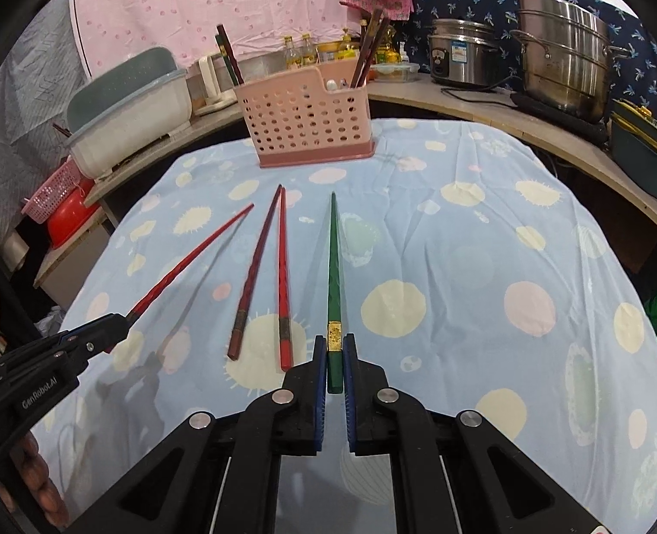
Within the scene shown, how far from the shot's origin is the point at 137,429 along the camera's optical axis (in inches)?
5.40

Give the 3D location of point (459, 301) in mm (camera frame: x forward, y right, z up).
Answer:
(176, 94, -24)

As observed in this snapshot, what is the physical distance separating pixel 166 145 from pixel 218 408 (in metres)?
0.64

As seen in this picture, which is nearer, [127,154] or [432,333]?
[432,333]

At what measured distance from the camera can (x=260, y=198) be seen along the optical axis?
333mm

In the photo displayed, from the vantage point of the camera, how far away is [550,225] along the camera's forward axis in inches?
8.05

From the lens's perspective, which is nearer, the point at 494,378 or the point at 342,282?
the point at 494,378

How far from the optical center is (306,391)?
2.97 inches

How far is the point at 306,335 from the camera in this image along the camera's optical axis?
183 mm

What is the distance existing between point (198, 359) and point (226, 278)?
0.08 m

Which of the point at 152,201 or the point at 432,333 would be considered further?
the point at 152,201

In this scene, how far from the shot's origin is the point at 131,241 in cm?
33.3

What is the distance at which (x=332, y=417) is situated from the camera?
138 mm

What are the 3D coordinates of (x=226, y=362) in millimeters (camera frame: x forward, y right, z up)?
(175, -74, -68)

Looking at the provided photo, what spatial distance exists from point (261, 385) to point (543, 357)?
0.626ft

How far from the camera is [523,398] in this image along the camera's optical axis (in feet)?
0.38

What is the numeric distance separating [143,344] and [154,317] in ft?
0.10
